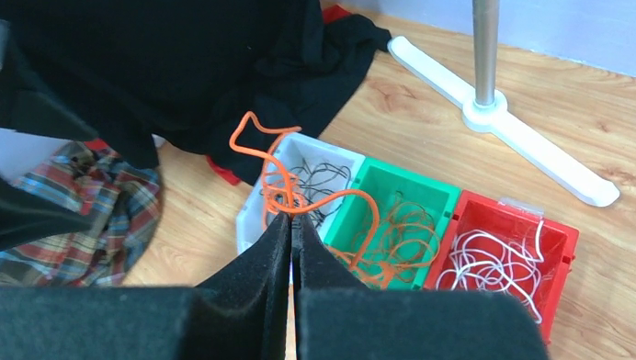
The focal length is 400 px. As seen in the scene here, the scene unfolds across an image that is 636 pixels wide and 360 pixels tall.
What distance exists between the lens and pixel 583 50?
535 millimetres

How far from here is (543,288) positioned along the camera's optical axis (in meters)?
0.42

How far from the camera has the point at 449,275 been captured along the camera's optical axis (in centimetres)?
45.7

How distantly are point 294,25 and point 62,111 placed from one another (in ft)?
1.23

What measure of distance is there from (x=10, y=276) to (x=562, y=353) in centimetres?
74.8

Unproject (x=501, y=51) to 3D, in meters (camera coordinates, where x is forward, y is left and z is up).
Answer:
(0.595, -0.278, 0.195)

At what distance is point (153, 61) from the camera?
1.610 ft

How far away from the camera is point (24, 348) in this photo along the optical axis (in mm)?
30

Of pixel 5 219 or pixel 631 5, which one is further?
pixel 631 5

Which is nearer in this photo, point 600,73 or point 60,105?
point 60,105

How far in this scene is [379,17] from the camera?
0.69 meters

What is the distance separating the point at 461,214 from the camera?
440mm

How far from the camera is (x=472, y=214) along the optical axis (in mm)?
465

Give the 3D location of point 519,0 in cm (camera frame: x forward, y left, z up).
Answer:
(51.9, -26.8, 23.9)

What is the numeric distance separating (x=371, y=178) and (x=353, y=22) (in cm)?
27.9

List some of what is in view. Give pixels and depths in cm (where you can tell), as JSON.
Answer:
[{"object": "bright orange cable", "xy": [357, 193]}, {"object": "red bin", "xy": [505, 258], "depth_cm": 46.4}, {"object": "green bin", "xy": [403, 222], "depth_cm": 52.0}]

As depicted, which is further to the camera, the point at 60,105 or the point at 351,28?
the point at 351,28

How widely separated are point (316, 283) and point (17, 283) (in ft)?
2.30
